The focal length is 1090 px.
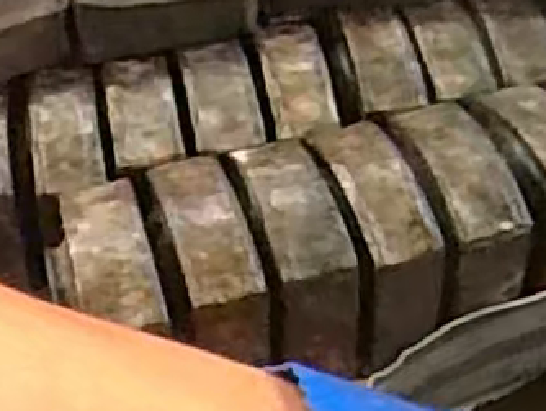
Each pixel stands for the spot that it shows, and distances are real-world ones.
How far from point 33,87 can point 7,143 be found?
5.9 cm

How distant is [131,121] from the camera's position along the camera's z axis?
99.2 cm

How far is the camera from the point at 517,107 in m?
0.99

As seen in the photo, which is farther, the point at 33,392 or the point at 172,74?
the point at 172,74

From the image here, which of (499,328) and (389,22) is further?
(389,22)

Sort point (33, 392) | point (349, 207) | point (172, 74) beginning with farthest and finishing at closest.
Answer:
1. point (172, 74)
2. point (349, 207)
3. point (33, 392)

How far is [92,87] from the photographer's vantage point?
1.02 metres

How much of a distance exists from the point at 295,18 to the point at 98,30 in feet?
0.64

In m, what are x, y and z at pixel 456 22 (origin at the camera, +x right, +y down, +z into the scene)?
(0.183, -0.182, 1.071)

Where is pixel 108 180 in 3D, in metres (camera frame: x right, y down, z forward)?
(-0.145, -0.022, 0.962)

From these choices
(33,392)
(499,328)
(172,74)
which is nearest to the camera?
(33,392)

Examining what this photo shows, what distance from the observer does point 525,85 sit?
1019 millimetres

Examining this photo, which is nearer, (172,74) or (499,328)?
(499,328)

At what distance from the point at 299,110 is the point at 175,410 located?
0.73 metres

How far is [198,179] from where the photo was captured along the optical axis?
3.066ft

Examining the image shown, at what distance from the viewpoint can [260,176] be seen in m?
0.94

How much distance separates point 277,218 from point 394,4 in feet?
1.01

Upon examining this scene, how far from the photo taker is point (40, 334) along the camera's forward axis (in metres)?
0.30

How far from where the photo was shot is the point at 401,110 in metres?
0.99

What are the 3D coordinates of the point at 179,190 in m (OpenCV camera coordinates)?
(-0.080, -0.013, 0.924)

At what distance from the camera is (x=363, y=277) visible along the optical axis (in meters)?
0.88

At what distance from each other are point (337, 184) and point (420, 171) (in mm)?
76

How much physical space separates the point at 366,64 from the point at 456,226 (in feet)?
0.67
